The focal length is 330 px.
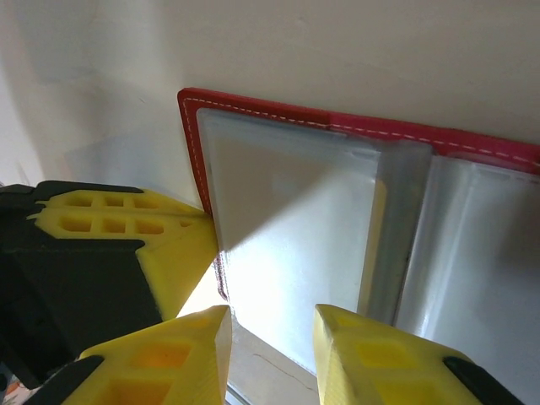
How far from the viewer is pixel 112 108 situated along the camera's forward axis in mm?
156

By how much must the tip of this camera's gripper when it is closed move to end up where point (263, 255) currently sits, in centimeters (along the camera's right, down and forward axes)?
(-0.3, -1.6, 2.0)

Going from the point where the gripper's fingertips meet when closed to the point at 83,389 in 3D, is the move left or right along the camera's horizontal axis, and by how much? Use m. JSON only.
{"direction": "left", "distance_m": 0.031}

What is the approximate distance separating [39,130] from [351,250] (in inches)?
9.94

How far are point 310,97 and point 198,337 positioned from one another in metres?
0.063

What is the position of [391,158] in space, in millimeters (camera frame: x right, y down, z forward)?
(26, -9, 70)

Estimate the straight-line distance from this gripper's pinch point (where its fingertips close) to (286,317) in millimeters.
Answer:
30

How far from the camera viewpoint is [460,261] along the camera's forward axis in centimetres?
7.5

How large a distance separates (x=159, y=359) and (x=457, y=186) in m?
0.073

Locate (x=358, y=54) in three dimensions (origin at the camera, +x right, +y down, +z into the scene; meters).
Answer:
(0.020, -0.033, 0.073)

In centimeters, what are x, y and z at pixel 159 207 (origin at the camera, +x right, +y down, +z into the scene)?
(-4.5, 0.2, 13.7)

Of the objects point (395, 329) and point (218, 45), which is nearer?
point (395, 329)

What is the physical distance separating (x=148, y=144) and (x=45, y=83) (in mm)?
100

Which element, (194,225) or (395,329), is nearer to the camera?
(395,329)

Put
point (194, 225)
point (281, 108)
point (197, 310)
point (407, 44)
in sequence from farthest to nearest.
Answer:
1. point (197, 310)
2. point (194, 225)
3. point (281, 108)
4. point (407, 44)

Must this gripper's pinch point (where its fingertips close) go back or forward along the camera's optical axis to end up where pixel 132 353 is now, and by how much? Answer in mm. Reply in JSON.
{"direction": "back", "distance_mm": 29}

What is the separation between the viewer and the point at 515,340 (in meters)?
0.075

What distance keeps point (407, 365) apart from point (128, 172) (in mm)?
159

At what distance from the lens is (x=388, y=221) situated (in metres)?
0.077

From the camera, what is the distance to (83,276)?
0.340 feet

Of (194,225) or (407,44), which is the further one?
(194,225)

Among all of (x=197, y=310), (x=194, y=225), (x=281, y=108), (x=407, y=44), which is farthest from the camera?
(x=197, y=310)

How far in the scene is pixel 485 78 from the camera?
0.198 ft

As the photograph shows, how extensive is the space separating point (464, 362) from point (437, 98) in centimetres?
5.1

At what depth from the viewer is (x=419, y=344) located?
0.068 metres

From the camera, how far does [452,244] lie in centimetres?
7.3

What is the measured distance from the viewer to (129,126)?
0.153 meters
